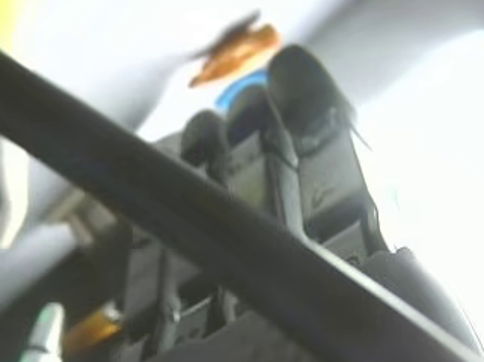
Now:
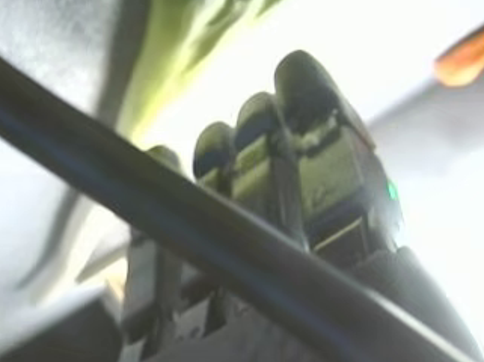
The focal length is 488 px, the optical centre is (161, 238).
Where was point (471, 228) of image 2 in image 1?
[420, 127]
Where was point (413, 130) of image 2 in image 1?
[356, 33]
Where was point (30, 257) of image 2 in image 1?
out of view
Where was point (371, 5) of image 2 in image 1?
out of view
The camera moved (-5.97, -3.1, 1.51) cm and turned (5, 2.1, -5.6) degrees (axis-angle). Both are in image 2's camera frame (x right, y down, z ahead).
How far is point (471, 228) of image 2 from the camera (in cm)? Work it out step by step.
Match in image 1: (420, 127)
Lens distortion: small
Corrected for the turn = (420, 127) rotated by (-5, -2.1, 5.6) degrees = (401, 197)
Shift in x = 401 - 471 = -70 px
Pixels from centre = 401 - 161 = 240 px
Depth = (focal length · move right - pixels from centre · move ahead) / shift = (488 · (-5.97) - 240 · 1.51) / (-70) = (-2913.36 - 362.4) / (-70) = -3275.76 / (-70) = 46.8 cm
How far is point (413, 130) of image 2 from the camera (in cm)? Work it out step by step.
Match in image 1: (356, 33)
Lens distortion: small
Corrected for the turn = (356, 33) rotated by (-5, -2.1, 5.6) degrees = (346, 102)
Shift in x = 346 - 413 = -67 px
Pixels from centre = 346 - 161 = 185 px
Depth = (focal length · move right - pixels from centre · move ahead) / shift = (488 · (-5.97) - 185 · 1.51) / (-67) = (-2913.36 - 279.35) / (-67) = -3192.71 / (-67) = 47.7 cm
